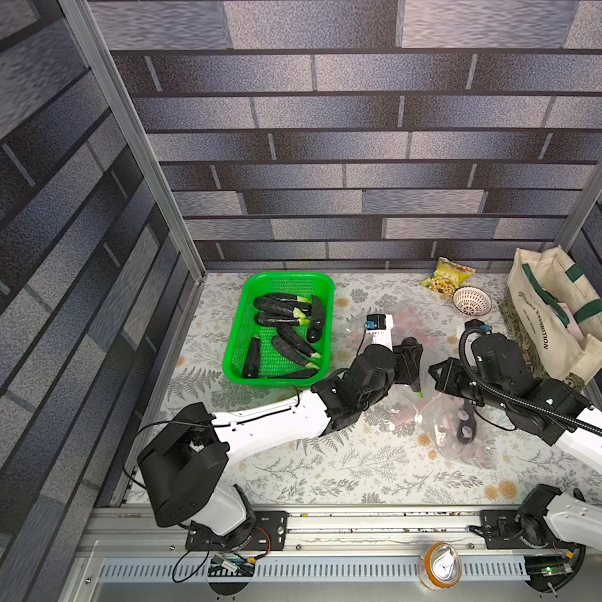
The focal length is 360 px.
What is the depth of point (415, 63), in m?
0.807
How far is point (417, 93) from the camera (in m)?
0.851
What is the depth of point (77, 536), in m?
0.734
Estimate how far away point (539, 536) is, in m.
0.662
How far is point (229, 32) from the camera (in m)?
0.752
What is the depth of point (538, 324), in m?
0.910
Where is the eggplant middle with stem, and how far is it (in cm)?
(467, 426), 84.2 cm
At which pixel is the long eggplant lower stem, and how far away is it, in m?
(263, 318), 1.058 m
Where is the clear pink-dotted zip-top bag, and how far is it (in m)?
(457, 427), 0.849 m
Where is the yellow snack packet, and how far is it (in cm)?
(448, 276), 116.4 cm
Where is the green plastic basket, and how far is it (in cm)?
(282, 335), 103.3 cm
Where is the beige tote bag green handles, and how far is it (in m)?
(572, 329), 0.902 m
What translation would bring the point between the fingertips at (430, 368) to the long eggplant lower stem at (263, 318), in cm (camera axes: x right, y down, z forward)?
-42.3, -9.5, 30.2
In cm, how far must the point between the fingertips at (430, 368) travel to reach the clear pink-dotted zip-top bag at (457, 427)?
19.7
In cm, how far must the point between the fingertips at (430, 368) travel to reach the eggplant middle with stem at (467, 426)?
20.0
